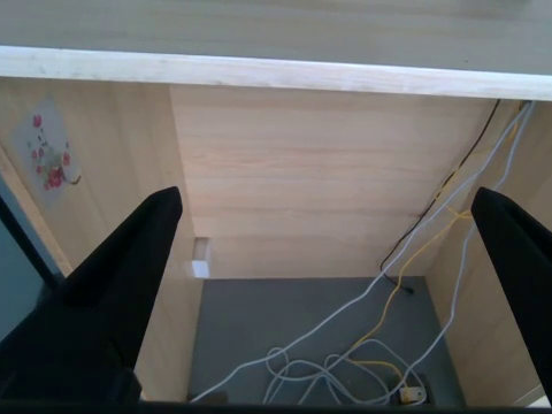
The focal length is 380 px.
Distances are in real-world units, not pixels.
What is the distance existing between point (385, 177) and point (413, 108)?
20.0 centimetres

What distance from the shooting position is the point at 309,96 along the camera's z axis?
0.791m

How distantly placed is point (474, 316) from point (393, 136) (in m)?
0.547

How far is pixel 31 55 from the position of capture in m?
0.230

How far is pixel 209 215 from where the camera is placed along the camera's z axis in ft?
3.373

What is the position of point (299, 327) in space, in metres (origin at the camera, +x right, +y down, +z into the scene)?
(0.073, 0.372, 1.147)

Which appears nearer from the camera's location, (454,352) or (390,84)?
(390,84)

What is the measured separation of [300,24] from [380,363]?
1040 millimetres

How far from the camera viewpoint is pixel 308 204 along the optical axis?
1.017 meters

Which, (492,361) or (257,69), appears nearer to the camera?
(257,69)

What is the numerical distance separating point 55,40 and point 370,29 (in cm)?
21.5

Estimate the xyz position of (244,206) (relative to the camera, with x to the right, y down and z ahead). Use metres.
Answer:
(-0.082, 0.003, 1.010)

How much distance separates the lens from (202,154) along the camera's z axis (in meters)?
0.880

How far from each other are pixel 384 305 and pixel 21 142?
1096 millimetres

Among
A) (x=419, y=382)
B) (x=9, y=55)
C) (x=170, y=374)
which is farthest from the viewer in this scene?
(x=419, y=382)

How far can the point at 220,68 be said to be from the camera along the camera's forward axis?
9.10 inches

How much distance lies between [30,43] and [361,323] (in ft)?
3.653

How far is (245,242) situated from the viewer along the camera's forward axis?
43.91 inches

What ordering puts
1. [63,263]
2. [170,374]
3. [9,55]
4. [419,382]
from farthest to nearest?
[419,382], [170,374], [63,263], [9,55]

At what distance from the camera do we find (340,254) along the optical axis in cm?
118.1

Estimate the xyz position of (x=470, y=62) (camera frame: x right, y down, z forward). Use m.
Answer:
(0.130, -0.096, 0.246)

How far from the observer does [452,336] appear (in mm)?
1100

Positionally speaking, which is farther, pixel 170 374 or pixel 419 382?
pixel 419 382
